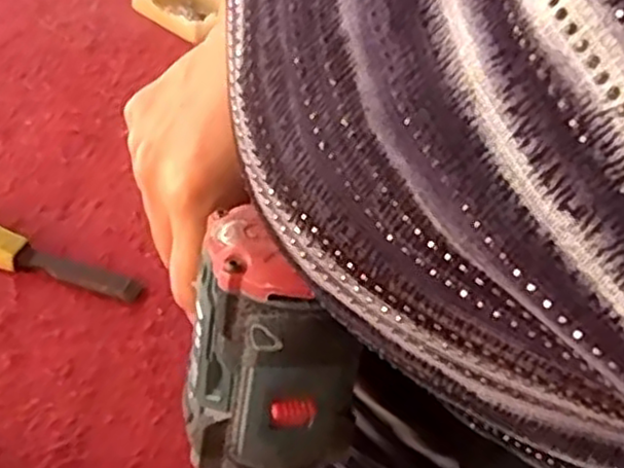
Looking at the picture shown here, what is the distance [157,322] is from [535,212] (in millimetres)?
364

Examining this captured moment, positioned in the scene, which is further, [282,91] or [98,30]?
[98,30]

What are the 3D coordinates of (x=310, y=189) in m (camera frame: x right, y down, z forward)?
(0.000, -0.009, 0.152)

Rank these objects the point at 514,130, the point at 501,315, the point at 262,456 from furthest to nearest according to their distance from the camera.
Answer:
the point at 262,456, the point at 501,315, the point at 514,130

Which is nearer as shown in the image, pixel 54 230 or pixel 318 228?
pixel 318 228

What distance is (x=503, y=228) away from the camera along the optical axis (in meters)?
0.118

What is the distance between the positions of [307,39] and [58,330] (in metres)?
0.336

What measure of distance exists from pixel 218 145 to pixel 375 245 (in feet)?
0.423

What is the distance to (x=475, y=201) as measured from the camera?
0.121 metres

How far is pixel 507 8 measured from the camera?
0.388 ft

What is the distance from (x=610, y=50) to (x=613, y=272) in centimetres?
3.0

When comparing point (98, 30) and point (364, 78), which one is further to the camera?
point (98, 30)

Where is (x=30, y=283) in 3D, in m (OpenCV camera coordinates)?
(-0.180, 0.032, 0.460)

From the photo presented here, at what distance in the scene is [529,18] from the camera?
11.3 cm

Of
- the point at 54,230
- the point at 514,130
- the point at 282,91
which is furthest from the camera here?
the point at 54,230

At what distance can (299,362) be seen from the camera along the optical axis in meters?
0.217

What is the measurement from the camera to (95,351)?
0.428m

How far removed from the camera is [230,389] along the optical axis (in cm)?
23.0

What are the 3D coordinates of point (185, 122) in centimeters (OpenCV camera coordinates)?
(-4.7, -4.1, 27.1)

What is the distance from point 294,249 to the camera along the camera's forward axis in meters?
0.168

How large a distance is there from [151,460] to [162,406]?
3.3 cm

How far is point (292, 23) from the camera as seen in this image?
15.9 centimetres
